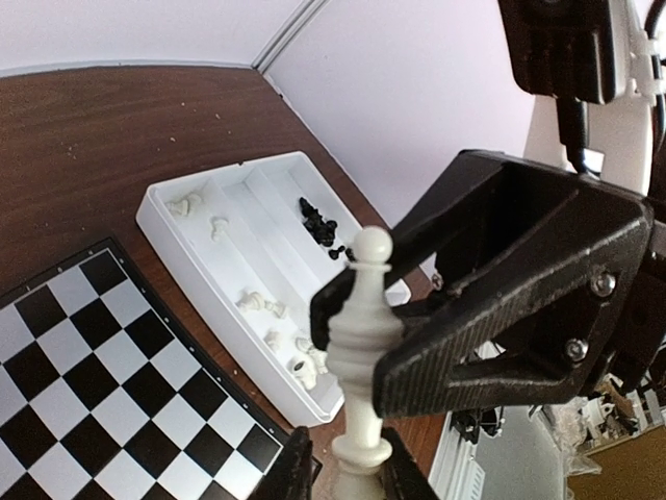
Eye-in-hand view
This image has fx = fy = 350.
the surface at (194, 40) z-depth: 49 centimeters
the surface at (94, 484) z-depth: 15 centimeters
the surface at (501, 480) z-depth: 49 centimeters
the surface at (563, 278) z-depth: 7 centimeters
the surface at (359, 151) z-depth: 69 centimeters
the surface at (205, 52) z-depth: 54 centimeters
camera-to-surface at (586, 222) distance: 7 centimeters
